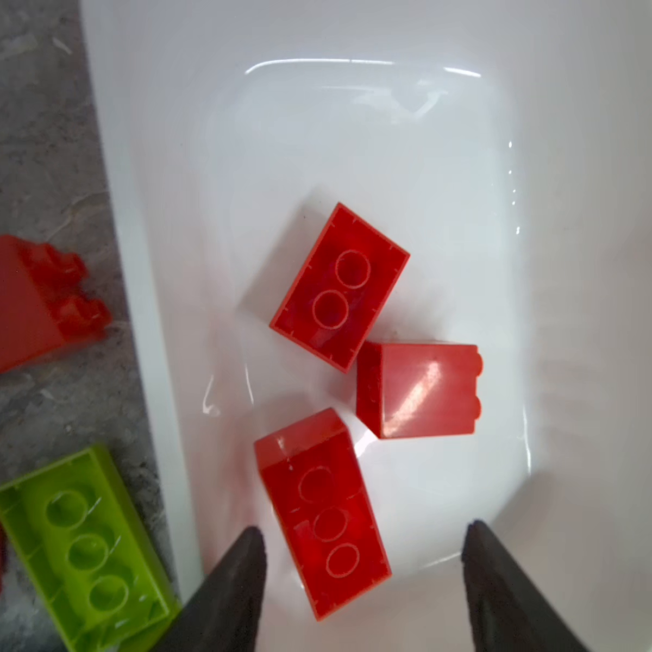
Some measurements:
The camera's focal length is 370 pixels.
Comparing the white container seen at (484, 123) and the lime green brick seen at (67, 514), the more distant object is the white container.
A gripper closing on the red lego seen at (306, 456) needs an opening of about 31mm.
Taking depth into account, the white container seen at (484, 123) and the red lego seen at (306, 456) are 154mm apart.
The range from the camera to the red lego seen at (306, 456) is 125mm.
